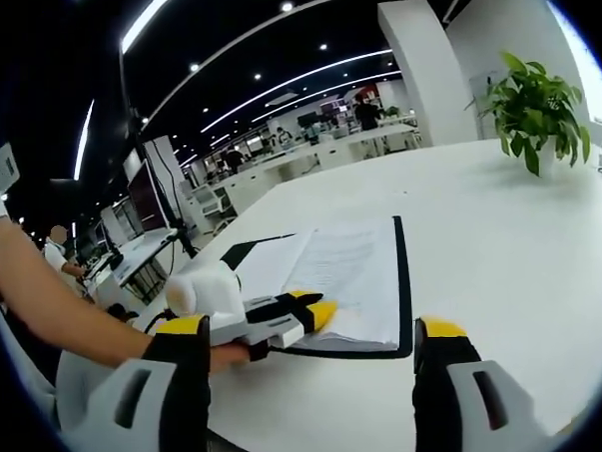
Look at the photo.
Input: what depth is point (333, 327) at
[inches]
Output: 9.0 inches
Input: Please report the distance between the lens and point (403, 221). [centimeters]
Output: 40.3 centimeters
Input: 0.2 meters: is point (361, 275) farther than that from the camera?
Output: Yes
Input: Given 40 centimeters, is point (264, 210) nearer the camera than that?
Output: No
